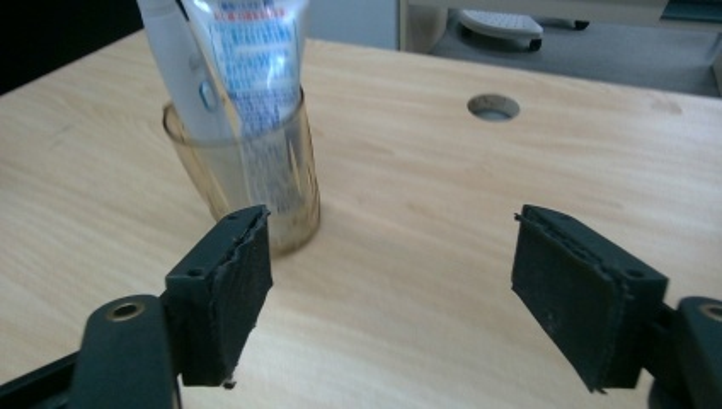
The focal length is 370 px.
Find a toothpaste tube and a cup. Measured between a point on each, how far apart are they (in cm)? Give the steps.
Toothpaste tube: pixel (249, 29), depth ≈ 17.9 cm
Cup: pixel (251, 171), depth ≈ 20.2 cm
Offset across the image ≈ 6.7 cm
Depth offset = 20.2 - 17.9 = 2.3 cm
Total distance = sqrt(offset across the image^2 + depth offset^2) = sqrt(6.7^2 + 2.3^2) = 7.1 cm
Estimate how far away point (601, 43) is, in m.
1.577
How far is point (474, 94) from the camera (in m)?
0.376
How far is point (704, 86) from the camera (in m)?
1.307
